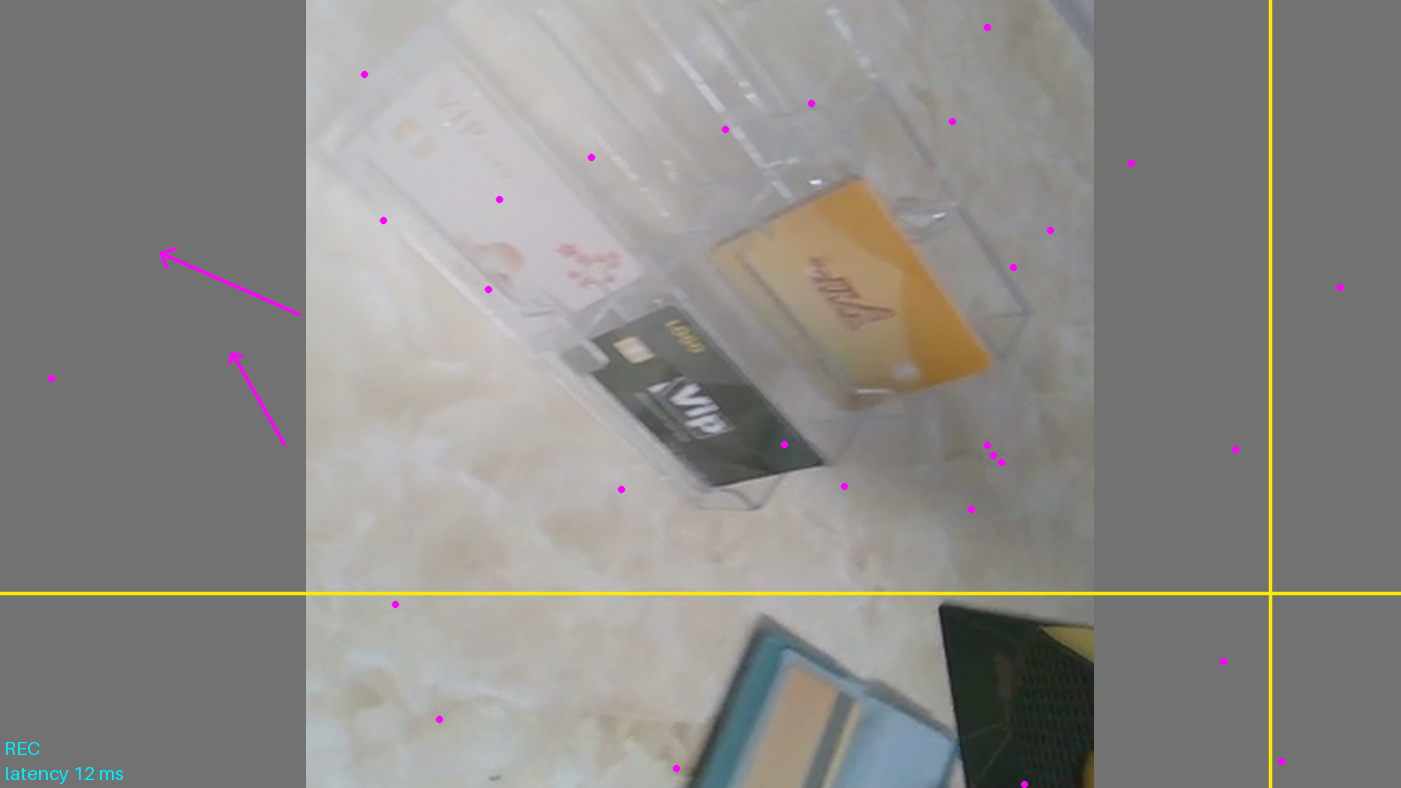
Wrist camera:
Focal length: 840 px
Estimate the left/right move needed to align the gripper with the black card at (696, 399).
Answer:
Should be 32 millimetres to the right.
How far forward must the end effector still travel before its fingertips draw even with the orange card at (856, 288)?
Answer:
180 millimetres.
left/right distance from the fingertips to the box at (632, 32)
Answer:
11 millimetres to the right, roughly.
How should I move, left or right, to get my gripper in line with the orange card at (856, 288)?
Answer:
It's right for the orange card at (856, 288).
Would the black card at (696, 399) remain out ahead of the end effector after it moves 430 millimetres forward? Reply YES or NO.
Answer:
NO
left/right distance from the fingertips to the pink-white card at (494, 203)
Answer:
From here, 33 millimetres to the left.
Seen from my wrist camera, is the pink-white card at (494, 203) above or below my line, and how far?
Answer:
3 millimetres up relative to the gripper axis.
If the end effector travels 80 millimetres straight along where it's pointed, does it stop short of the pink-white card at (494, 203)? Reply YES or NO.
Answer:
YES
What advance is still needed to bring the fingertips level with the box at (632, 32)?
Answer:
267 millimetres ahead.
